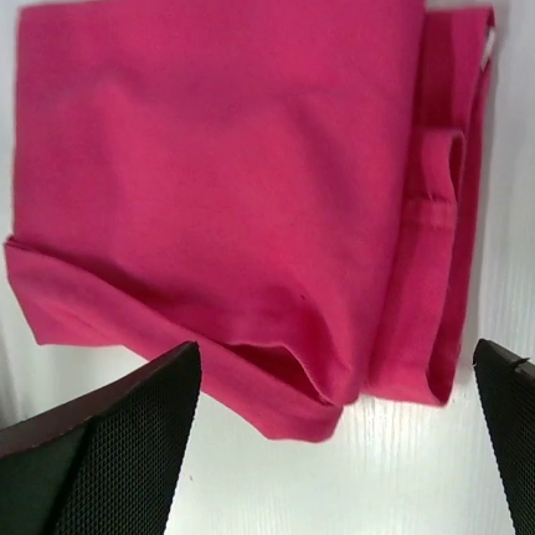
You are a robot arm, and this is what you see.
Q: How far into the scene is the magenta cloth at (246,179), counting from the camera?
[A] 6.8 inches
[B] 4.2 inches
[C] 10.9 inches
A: [C]
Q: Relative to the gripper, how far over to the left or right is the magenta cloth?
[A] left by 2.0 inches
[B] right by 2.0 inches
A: [A]
